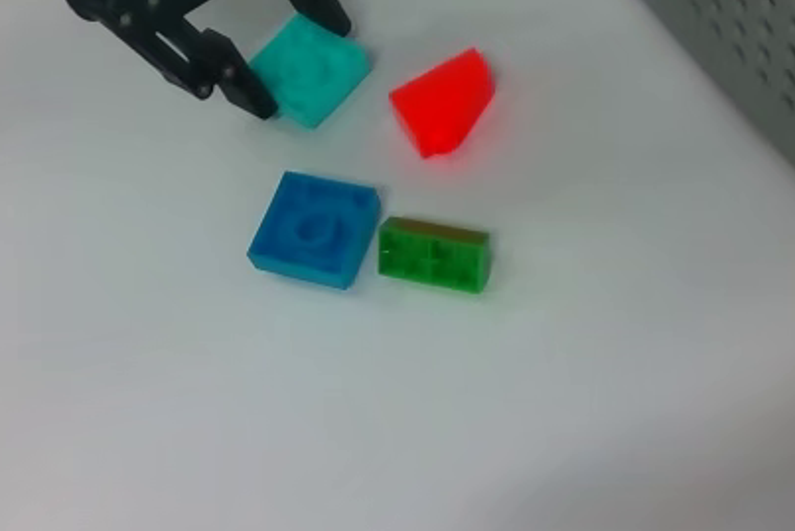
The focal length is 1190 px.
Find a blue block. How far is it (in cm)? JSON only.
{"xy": [314, 233], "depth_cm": 36.1}
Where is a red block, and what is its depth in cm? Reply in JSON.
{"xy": [436, 105], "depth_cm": 37.0}
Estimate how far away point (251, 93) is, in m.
0.383
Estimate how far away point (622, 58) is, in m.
0.380
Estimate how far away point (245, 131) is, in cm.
40.3
